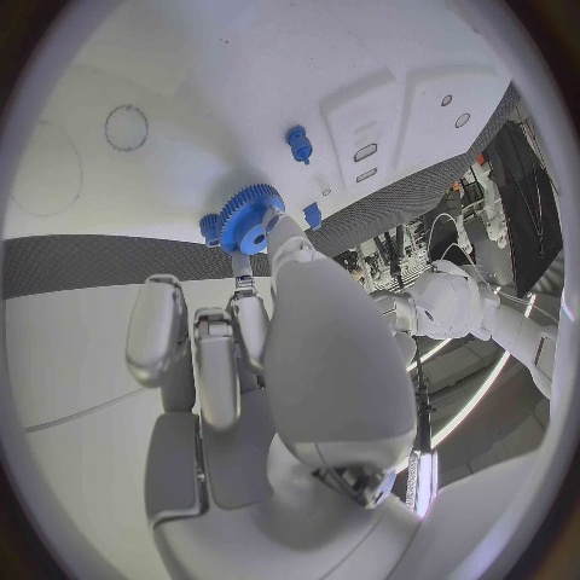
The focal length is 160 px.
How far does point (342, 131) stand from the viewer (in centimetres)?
9.3

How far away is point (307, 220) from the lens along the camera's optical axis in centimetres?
20.0

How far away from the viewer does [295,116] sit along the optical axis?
0.08 m

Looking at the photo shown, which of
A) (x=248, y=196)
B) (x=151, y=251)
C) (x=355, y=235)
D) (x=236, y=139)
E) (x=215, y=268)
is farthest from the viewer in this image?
(x=355, y=235)

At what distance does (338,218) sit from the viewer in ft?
0.92

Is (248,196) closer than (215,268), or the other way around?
(248,196)

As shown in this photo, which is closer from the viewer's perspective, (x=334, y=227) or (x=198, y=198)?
(x=198, y=198)

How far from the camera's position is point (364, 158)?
0.413 ft

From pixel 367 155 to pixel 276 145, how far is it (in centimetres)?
8.9

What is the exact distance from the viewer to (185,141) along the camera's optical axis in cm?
7.0

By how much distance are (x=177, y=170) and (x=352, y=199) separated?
8.81 inches

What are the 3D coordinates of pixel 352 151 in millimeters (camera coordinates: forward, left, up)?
(115, -59, 96)

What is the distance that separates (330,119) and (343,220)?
9.33 inches

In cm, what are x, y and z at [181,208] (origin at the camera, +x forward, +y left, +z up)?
(11.8, 8.8, 5.6)

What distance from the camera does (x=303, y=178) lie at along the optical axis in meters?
0.14

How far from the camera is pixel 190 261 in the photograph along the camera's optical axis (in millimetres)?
226

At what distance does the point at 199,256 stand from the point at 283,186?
0.15m
